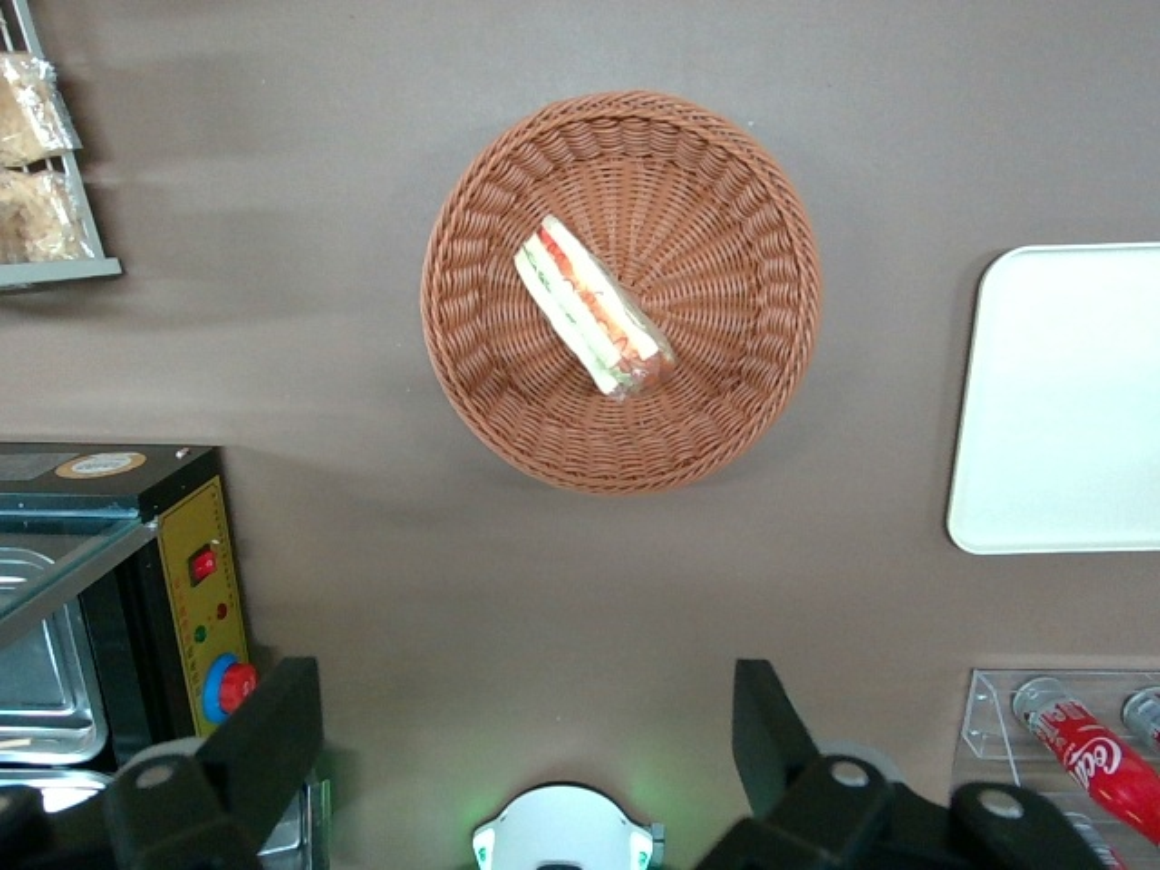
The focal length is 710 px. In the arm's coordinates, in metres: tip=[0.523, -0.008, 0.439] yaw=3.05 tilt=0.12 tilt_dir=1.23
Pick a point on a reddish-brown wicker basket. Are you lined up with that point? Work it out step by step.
Reddish-brown wicker basket: at (671, 194)
Going straight down, the gripper lands at: (581, 362)
Gap right in the image ≈ 0.070 m
Gap up in the image ≈ 0.127 m
Image right, in the arm's axes = (cos(yaw), sin(yaw)) = (cos(3.05), sin(3.05)) = (-0.996, 0.091)
Image up, in the arm's axes = (-sin(yaw), cos(yaw)) = (-0.091, -0.996)
Move = gap right · image right + gap up · image up = 0.070 · (-0.996, 0.091) + 0.127 · (-0.091, -0.996) = (-0.081, -0.120) m
Goal = tip + move = (0.523, -0.008) + (-0.081, -0.120) = (0.442, -0.128) m
Length of the move = √((-0.081)² + (-0.120)²) = 0.145 m
Lined up (within 0.02 m)? 0.145 ≥ 0.02, so no
